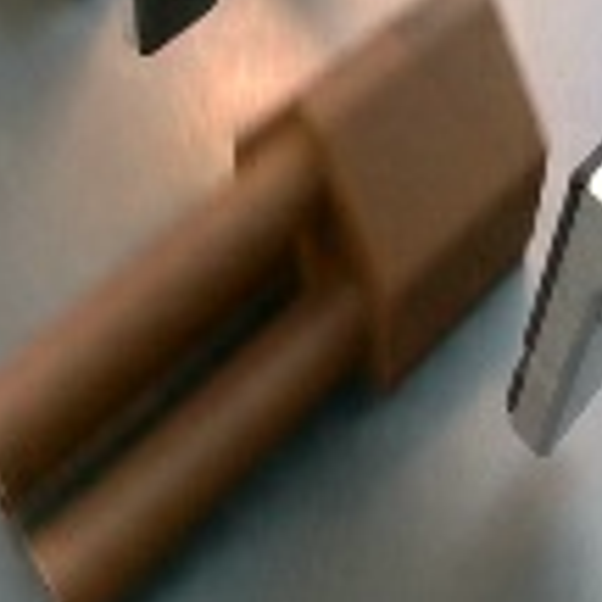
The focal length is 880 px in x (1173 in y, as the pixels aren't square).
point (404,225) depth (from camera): 0.14 metres
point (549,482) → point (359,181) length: 0.05 metres
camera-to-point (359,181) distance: 0.14 metres
